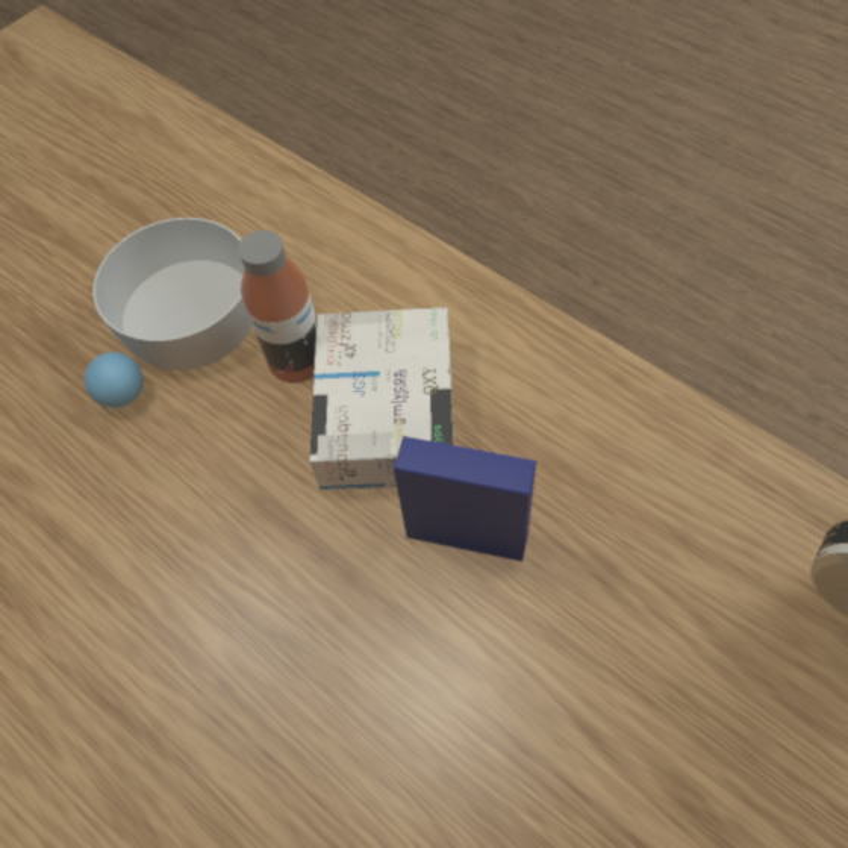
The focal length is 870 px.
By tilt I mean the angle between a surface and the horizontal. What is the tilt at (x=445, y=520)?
Around 90°.
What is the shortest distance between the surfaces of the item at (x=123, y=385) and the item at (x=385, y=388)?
Around 13.8 centimetres.
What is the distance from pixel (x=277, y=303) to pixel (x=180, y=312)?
Around 15.2 centimetres.
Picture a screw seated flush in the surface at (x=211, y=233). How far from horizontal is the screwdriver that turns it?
Around 4°.
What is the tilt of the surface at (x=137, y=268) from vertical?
Around 10°.
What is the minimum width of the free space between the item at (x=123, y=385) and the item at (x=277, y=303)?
Around 9.4 centimetres.
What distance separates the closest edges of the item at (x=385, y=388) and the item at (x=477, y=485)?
Around 1.7 centimetres.
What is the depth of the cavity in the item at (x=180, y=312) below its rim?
Around 4.4 centimetres.
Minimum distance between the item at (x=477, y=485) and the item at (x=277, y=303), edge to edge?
Around 14.1 centimetres.
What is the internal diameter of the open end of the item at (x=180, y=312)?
Around 12.1 centimetres.
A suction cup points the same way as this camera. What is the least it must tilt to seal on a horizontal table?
Around 31°.
